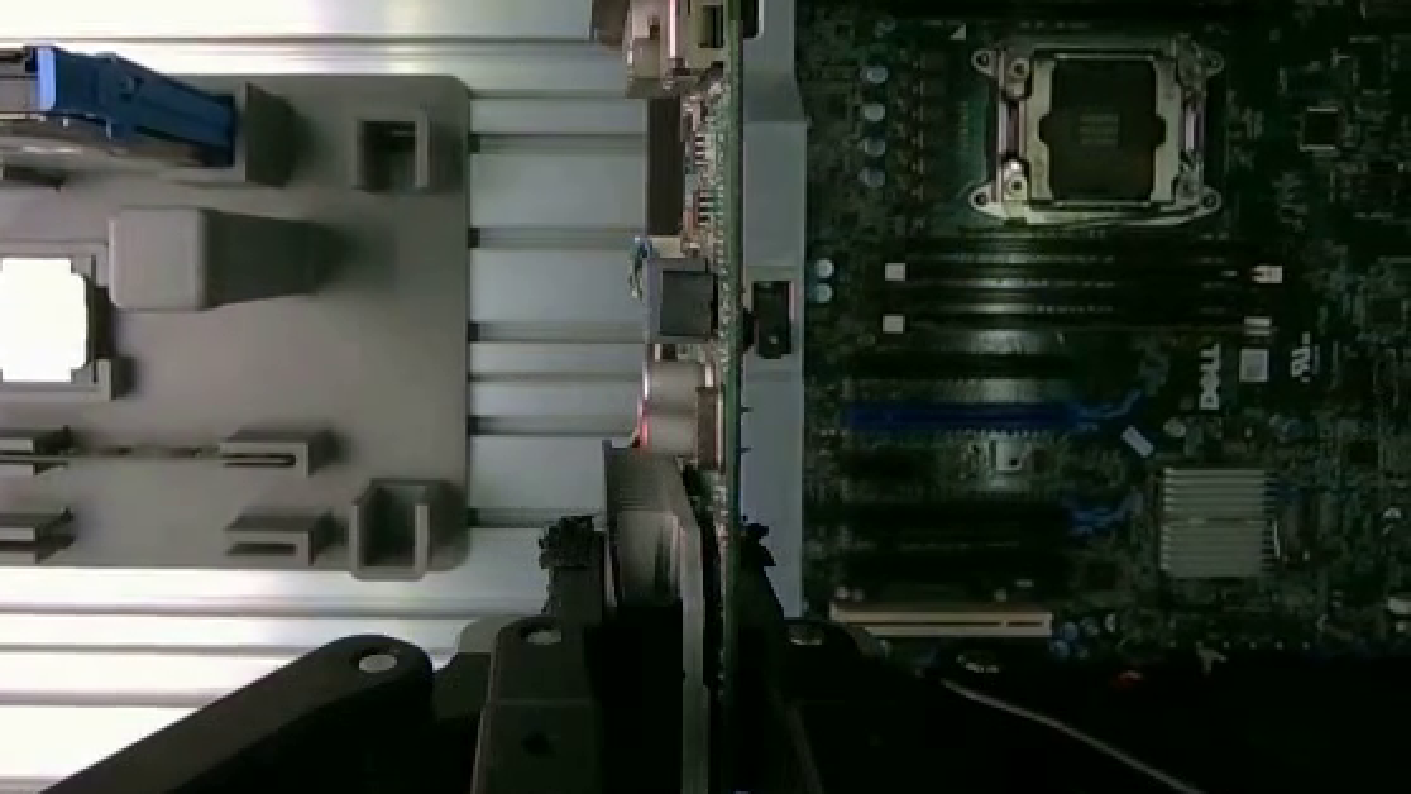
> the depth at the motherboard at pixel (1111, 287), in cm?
39.9 centimetres.
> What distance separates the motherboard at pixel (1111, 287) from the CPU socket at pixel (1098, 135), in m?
0.061 metres.
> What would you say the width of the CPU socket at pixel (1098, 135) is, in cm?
8.5 centimetres.
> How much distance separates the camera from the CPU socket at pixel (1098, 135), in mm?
396 millimetres.
